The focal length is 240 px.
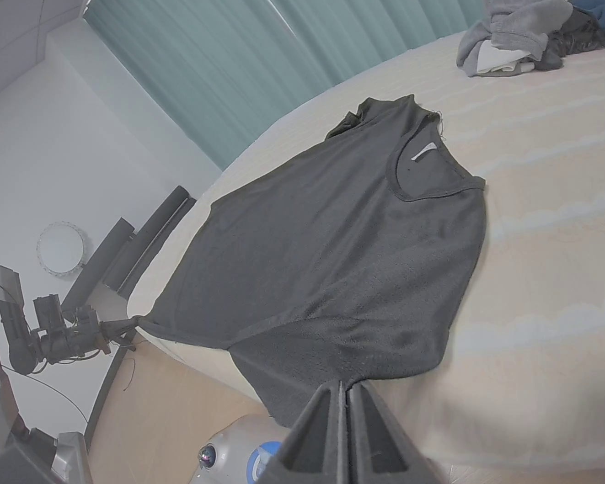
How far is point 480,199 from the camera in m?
0.151

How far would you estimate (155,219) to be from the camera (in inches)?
85.05

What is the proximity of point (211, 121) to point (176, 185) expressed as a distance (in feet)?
2.434

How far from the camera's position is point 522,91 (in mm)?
203

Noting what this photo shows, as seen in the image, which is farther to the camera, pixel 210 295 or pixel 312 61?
pixel 312 61

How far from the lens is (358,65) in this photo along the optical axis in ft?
4.404

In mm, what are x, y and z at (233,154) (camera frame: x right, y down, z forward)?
(-754, -933, 2480)

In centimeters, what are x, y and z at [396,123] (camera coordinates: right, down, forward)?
(13.9, -18.5, 32.6)

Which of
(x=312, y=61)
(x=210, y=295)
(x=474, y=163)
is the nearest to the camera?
(x=474, y=163)

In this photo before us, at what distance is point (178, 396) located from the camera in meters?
0.982

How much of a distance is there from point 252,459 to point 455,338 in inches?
15.12

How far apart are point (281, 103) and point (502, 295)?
207.7 centimetres

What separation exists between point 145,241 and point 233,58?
174.2 centimetres

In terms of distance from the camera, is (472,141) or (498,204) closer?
(498,204)

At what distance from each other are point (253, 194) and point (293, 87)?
156.7 cm

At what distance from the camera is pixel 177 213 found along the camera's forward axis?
90.96 inches

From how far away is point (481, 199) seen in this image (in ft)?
0.494

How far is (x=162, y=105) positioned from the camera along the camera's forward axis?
215.1 cm

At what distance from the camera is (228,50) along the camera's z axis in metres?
1.581

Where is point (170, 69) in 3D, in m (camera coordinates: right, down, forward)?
(-1.262, -1.582, 1.814)

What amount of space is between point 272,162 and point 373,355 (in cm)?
61.4

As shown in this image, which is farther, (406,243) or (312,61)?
(312,61)

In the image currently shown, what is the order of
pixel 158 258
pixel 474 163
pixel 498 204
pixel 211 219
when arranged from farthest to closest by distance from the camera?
pixel 158 258 → pixel 211 219 → pixel 474 163 → pixel 498 204
